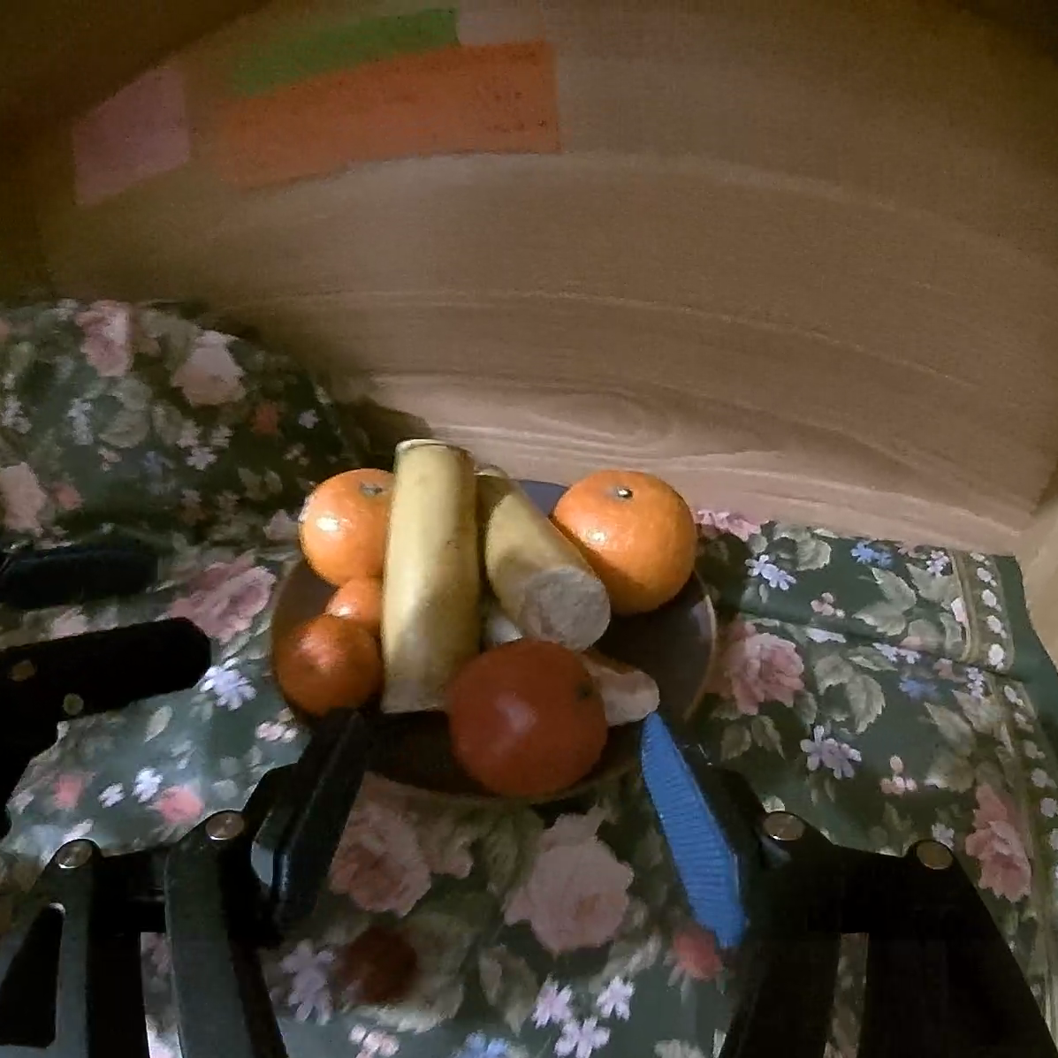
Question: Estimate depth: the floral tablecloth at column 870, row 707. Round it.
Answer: In camera coordinates, the floral tablecloth has a depth of 20 centimeters.

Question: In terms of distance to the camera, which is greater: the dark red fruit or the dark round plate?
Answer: Between the dark red fruit and the dark round plate, the object deeper in the scene is the dark round plate.

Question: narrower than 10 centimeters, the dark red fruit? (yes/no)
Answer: yes

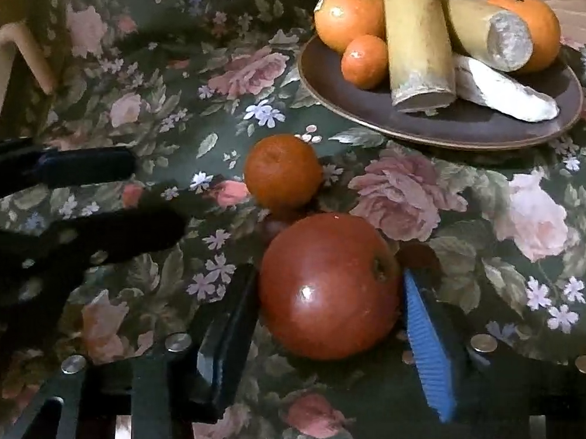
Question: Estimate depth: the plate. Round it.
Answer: In camera coordinates, the plate has a depth of 18 centimeters.

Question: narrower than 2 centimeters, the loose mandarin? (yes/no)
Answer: no

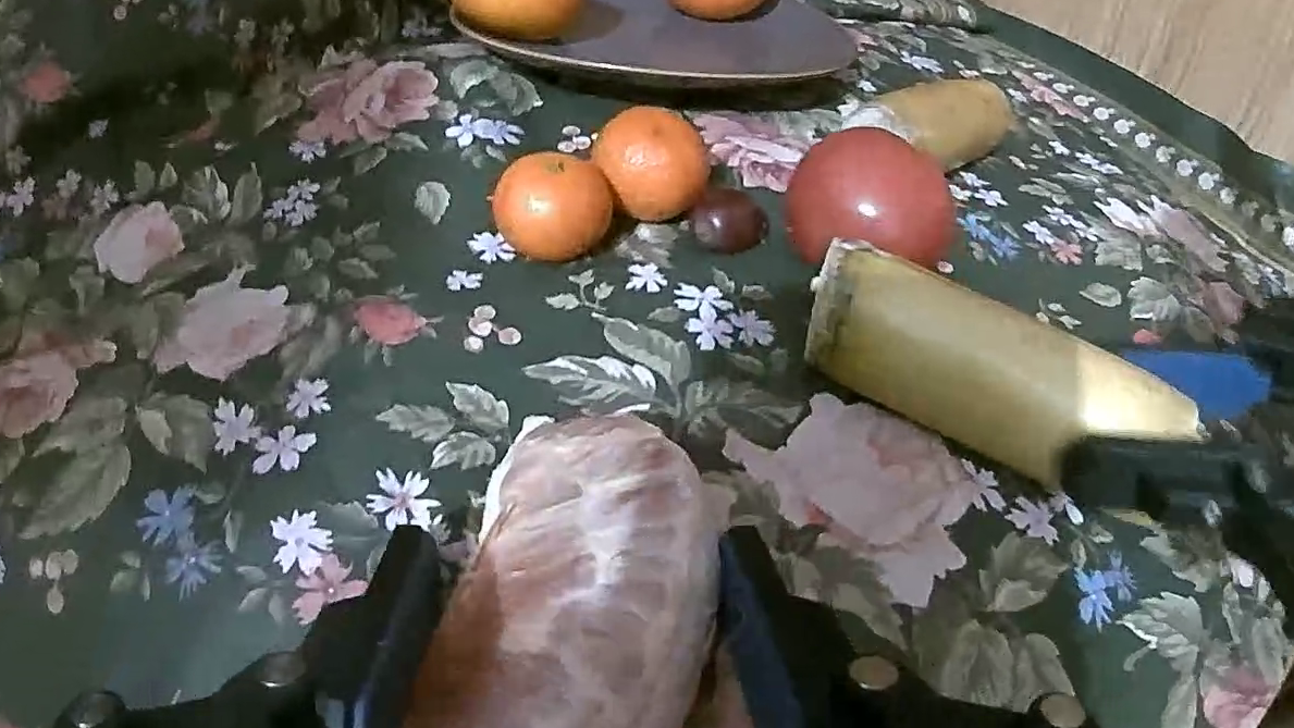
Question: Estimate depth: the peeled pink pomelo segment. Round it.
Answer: In camera coordinates, the peeled pink pomelo segment has a depth of 10 centimeters.

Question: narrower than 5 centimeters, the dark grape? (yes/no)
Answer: yes

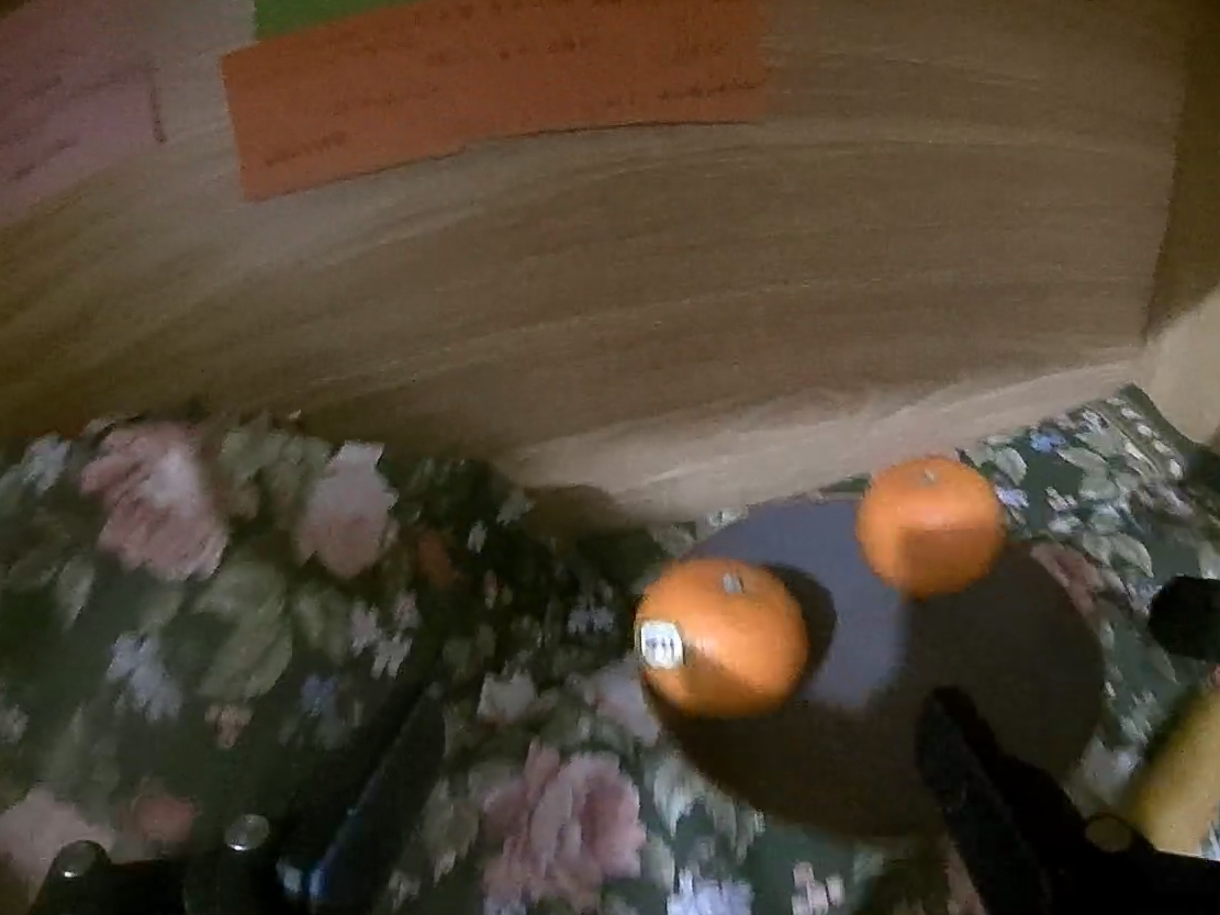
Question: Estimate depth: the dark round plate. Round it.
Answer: In camera coordinates, the dark round plate has a depth of 25 centimeters.

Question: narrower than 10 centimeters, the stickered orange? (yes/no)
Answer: yes

